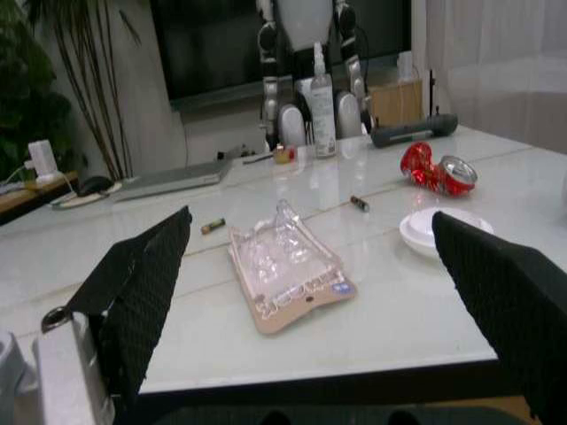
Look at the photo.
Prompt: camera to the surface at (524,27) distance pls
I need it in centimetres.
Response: 122.6 centimetres

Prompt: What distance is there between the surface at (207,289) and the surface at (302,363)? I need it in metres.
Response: 0.158 metres

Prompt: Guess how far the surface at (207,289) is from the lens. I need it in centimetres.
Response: 35.2 centimetres

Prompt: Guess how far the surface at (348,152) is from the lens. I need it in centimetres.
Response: 77.5 centimetres

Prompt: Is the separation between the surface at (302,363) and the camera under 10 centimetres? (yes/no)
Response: no

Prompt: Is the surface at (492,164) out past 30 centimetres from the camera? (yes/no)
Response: yes

